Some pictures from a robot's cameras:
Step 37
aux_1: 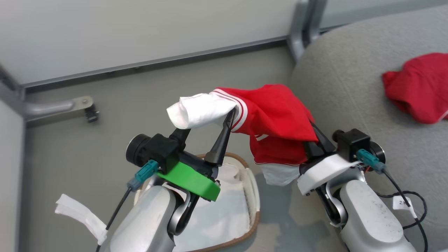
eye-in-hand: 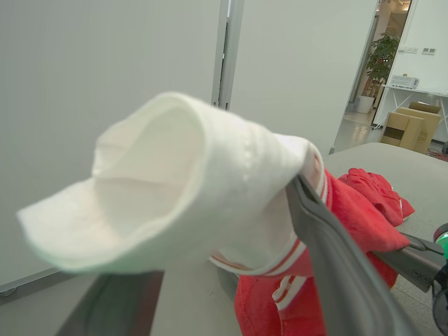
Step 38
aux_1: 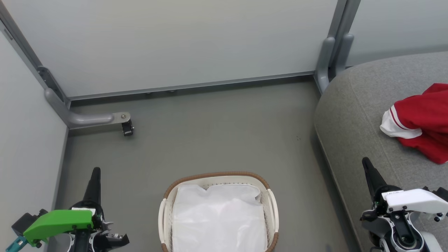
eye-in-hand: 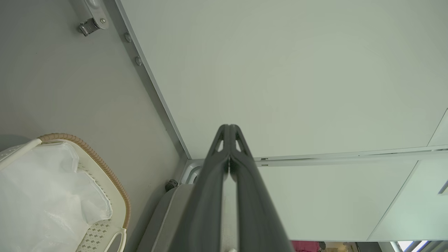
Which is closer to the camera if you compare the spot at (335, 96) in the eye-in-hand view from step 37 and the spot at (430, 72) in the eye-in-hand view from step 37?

spot at (335, 96) in the eye-in-hand view from step 37

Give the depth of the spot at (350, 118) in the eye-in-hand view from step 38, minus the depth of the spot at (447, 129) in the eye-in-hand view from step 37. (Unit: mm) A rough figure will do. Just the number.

-2283

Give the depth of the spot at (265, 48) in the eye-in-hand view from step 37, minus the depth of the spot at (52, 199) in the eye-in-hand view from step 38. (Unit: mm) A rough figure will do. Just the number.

422

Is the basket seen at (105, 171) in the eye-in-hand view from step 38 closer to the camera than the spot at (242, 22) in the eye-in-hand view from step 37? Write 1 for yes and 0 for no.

1

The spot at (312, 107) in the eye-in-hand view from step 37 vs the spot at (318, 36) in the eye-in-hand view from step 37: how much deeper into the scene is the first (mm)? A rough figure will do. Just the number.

193

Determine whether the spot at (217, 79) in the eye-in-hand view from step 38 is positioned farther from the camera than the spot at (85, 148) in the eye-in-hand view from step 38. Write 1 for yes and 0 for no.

1

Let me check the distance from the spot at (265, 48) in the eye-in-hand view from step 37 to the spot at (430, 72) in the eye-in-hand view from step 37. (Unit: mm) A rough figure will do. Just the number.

3770

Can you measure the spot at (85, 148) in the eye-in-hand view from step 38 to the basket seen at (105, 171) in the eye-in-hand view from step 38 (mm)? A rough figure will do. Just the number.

73

